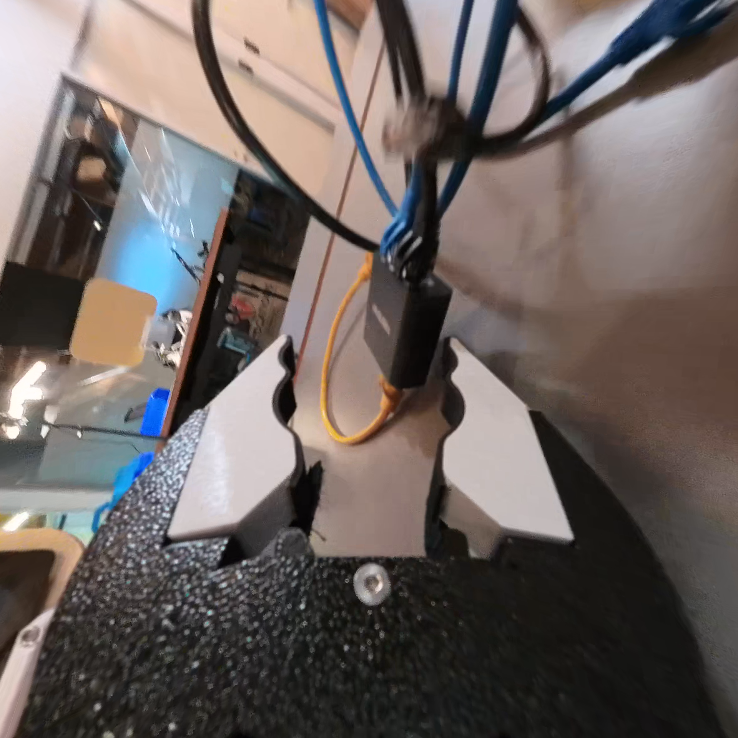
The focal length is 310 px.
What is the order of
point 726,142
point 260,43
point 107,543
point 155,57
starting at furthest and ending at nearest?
point 260,43 → point 155,57 → point 726,142 → point 107,543

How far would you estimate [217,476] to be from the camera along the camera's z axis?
0.070 meters

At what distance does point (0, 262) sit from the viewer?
8.542 ft

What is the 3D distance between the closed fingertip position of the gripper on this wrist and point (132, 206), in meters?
4.070

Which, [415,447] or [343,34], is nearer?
[415,447]

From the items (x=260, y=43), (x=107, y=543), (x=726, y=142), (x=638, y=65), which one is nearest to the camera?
(x=107, y=543)

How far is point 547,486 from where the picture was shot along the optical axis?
0.069 metres

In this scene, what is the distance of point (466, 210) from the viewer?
173mm

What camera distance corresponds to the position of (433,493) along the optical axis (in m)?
0.072

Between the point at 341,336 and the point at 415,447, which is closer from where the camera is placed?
the point at 415,447

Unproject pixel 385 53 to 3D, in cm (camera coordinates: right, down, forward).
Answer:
(2.1, -39.5, 38.8)

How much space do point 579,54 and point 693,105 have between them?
0.069 metres

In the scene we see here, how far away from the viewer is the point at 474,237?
0.529 ft

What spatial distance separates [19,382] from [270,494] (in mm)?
1687

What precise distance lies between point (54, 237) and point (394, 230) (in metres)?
4.138

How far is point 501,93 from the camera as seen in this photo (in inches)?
6.72

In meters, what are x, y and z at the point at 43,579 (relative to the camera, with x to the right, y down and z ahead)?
(-0.273, 0.177, 0.260)

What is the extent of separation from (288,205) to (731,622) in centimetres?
438.4

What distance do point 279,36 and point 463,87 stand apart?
196.78 inches

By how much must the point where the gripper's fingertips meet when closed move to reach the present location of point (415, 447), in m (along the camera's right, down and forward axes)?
(0.024, 0.058, 0.011)

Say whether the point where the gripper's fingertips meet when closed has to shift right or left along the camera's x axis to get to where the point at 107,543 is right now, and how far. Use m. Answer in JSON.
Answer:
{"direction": "left", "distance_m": 0.049}

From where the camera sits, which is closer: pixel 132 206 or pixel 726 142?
pixel 726 142

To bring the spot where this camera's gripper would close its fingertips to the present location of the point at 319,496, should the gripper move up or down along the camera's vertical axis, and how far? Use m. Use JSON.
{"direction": "down", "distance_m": 0.119}

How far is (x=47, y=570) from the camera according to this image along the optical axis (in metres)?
0.263

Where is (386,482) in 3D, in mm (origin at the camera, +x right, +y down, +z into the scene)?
(10, 65, 176)

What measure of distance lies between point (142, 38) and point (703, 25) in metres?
4.796

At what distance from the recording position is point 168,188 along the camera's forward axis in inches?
125.98
